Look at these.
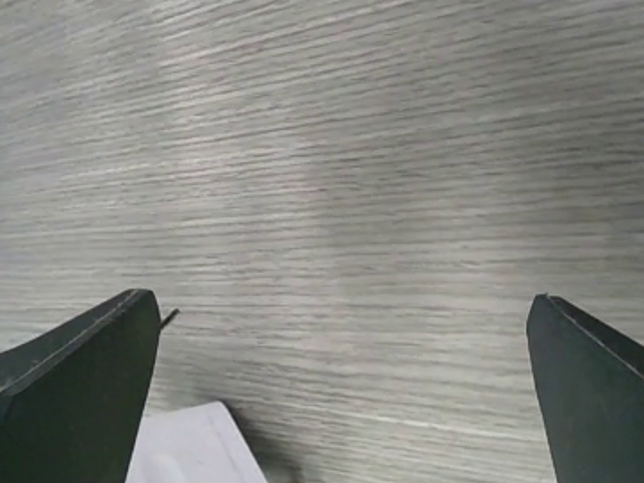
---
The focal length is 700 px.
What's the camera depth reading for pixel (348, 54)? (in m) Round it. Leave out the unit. 0.18
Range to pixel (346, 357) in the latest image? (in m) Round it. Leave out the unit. 0.21
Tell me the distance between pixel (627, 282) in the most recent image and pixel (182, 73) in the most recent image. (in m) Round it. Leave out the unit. 0.14
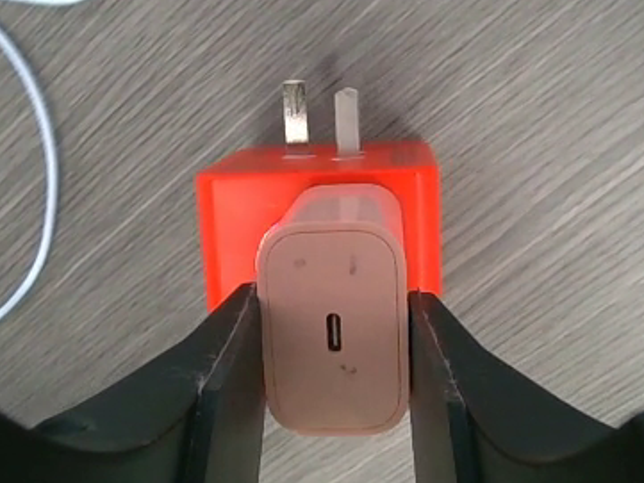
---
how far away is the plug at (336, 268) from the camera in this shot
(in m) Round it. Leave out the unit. 0.13
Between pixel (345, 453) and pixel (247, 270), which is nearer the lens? pixel (247, 270)
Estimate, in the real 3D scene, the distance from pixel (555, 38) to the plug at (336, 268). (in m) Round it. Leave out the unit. 0.12
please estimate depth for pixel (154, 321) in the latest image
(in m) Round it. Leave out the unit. 0.25
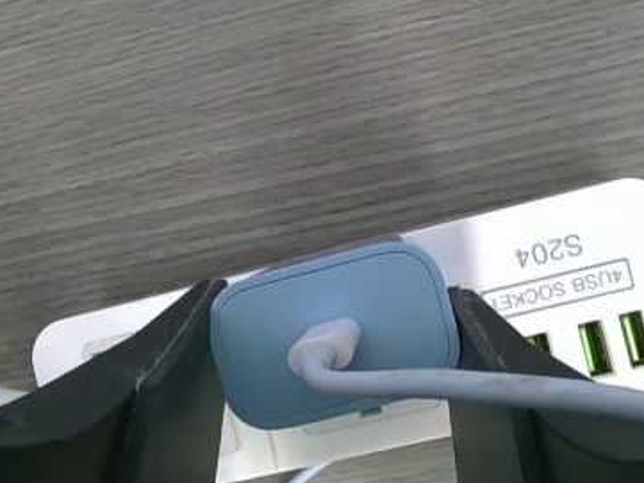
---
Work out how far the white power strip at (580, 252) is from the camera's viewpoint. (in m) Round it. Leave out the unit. 0.16
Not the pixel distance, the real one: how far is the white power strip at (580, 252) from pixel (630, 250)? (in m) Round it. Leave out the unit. 0.01
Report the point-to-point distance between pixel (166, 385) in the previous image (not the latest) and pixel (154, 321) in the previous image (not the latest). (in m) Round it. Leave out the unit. 0.17
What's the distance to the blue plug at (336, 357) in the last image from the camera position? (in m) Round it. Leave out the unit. 0.11
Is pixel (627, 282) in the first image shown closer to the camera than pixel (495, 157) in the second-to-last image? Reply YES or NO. YES.
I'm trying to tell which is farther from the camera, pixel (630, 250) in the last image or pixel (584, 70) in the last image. pixel (584, 70) in the last image
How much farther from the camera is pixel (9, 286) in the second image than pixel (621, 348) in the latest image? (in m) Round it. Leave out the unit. 0.11
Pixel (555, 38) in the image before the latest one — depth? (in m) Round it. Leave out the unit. 0.20
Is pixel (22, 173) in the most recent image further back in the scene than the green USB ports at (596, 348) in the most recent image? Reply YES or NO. YES.
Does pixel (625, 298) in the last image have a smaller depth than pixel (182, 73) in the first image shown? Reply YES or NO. YES.
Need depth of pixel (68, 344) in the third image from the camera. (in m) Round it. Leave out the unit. 0.18
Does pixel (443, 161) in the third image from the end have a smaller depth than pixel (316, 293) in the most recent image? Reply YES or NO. NO.
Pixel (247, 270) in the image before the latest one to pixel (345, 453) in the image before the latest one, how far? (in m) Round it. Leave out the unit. 0.11
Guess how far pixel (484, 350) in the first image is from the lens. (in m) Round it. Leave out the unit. 0.18
